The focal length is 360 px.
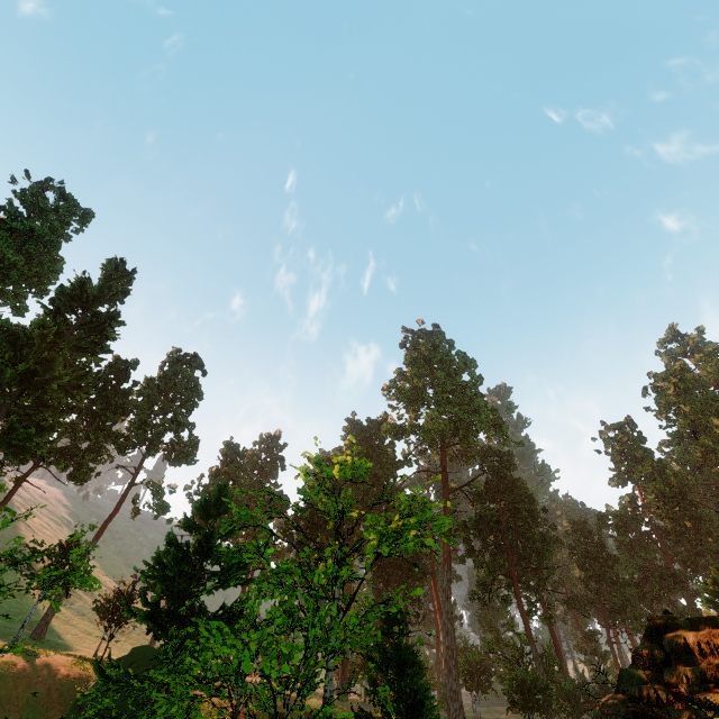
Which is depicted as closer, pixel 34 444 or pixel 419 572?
pixel 34 444

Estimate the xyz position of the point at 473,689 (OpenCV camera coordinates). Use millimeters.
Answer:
(13639, 39439, 43000)

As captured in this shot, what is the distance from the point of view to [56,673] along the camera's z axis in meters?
20.7

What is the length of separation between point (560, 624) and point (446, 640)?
5930 cm

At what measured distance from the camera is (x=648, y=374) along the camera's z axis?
5912cm

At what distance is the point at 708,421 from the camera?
48.5m

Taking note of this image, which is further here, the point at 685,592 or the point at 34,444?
the point at 685,592

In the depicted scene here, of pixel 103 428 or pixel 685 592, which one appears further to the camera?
pixel 685 592

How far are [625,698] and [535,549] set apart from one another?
38899 mm

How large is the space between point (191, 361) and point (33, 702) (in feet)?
107

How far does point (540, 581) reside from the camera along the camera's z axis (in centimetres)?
4197

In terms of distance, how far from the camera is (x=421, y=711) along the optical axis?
49.2 ft

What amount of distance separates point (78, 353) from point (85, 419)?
21.2 feet

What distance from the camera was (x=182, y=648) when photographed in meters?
16.9

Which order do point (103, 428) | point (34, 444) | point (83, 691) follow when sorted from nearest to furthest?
1. point (83, 691)
2. point (34, 444)
3. point (103, 428)

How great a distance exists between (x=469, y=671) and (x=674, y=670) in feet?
150

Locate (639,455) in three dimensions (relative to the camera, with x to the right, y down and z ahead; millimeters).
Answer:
(40495, 13877, 51938)

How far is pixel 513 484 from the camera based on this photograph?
47.6 metres

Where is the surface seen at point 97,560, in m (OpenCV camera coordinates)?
(-57.01, 43.58, 78.12)

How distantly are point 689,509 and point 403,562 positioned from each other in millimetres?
36899

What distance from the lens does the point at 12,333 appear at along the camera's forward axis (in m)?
29.2

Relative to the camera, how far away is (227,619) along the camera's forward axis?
20.1 meters

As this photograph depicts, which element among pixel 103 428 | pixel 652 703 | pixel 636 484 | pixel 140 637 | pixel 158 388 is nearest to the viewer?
pixel 652 703
